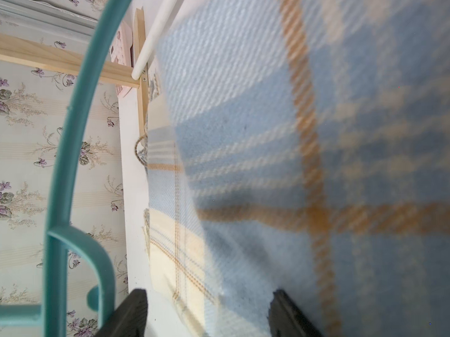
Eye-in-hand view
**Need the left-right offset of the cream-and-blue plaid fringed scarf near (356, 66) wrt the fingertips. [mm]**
The left/right displacement of the cream-and-blue plaid fringed scarf near (356, 66) relative to the tool tip is 46 millimetres right.

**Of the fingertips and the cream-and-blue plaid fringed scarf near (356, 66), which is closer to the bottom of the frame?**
The fingertips are nearer the bottom of the frame than the cream-and-blue plaid fringed scarf near (356, 66).

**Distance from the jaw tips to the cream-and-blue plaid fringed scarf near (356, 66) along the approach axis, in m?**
The forward offset of the cream-and-blue plaid fringed scarf near (356, 66) from the gripper's fingertips along the gripper's axis is 0.011 metres.

